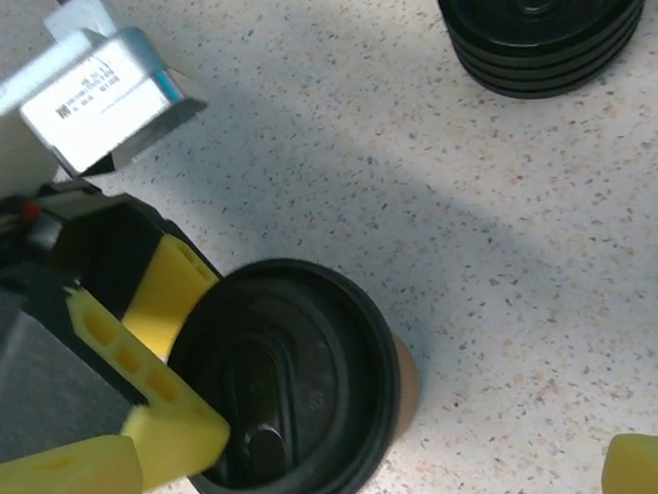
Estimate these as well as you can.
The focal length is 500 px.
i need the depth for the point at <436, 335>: 24.3 centimeters
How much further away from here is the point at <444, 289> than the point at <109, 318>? 10.5 centimeters
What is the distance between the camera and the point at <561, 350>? 21.8 centimeters
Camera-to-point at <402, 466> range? 23.3 centimeters
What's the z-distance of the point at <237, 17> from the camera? 35.5 centimeters
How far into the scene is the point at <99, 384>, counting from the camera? 12.2 centimeters
